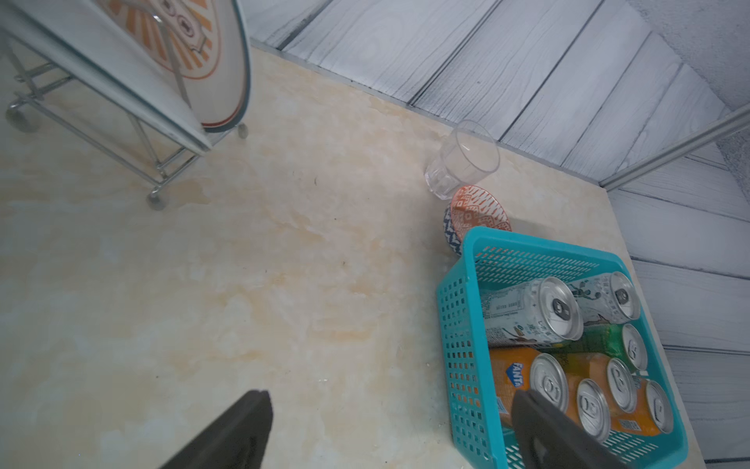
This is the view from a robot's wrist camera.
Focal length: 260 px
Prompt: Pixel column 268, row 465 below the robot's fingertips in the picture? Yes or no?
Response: Yes

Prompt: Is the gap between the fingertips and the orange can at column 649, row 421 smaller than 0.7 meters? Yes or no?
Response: Yes

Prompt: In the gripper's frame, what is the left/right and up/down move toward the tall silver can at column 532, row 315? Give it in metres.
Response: 0.136 meters to the right / 0.073 meters down

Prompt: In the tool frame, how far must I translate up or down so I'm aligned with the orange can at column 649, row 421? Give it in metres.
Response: 0.219 meters down

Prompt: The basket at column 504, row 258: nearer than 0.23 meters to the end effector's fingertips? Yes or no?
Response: No

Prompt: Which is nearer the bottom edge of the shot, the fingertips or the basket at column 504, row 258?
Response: The fingertips

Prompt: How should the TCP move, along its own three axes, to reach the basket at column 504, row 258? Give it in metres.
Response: 0.157 meters to the right / 0.079 meters down / 0.235 meters forward

